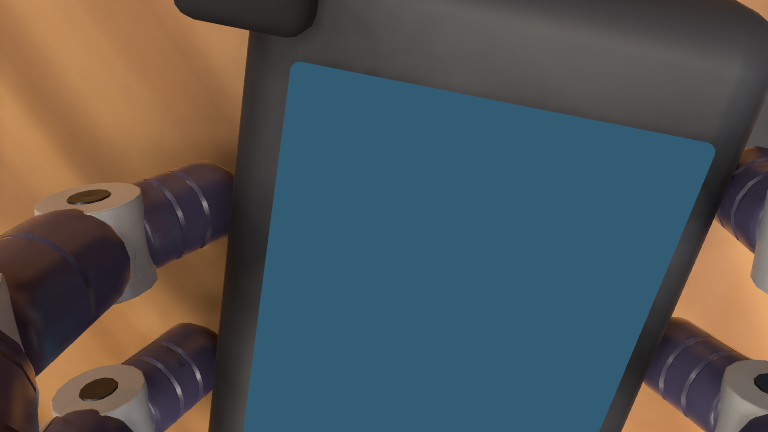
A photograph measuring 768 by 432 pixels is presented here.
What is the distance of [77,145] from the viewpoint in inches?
9.11

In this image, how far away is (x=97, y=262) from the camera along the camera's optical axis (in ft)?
0.458

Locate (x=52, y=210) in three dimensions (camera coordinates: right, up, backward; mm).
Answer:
(-82, 1, -150)

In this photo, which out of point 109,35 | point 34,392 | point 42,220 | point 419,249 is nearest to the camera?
point 34,392

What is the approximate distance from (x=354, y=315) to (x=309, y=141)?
0.052 m

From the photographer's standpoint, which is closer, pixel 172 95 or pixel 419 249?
pixel 419 249

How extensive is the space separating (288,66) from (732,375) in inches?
5.88

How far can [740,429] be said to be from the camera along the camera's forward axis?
166 mm

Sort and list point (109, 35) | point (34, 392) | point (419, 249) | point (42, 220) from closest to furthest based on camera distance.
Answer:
1. point (34, 392)
2. point (42, 220)
3. point (419, 249)
4. point (109, 35)

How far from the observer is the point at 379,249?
0.167 meters

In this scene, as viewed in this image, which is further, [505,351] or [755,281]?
[505,351]

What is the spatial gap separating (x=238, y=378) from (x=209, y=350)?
0.069 ft

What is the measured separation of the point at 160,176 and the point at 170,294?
3.72 inches

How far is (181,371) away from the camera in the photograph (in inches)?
7.66

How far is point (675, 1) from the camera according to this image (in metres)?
0.150

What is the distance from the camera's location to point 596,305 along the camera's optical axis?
17.1cm

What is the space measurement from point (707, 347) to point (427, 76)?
0.121 meters

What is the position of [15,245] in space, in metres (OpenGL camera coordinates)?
(-0.078, -0.006, -0.128)

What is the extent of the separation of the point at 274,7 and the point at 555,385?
13.2cm

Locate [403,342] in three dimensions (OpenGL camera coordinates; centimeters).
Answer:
(0.6, -3.7, -17.8)

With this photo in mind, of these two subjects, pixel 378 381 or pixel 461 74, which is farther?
pixel 378 381

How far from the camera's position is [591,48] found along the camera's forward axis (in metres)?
0.148

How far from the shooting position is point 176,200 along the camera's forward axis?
169mm
